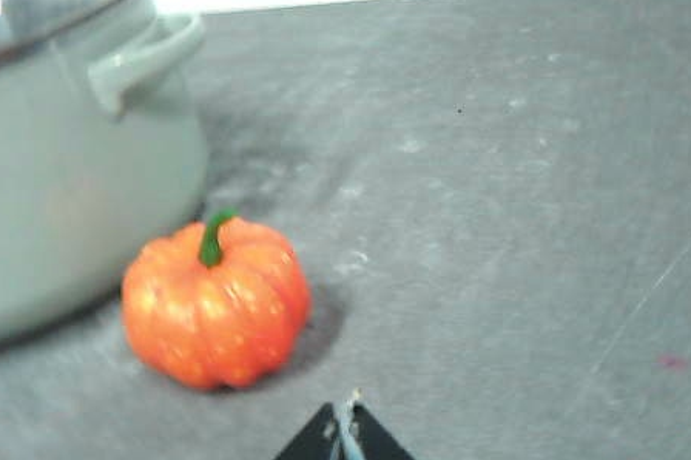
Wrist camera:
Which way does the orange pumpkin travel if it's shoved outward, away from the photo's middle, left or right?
left

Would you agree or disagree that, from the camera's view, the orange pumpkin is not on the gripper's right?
agree

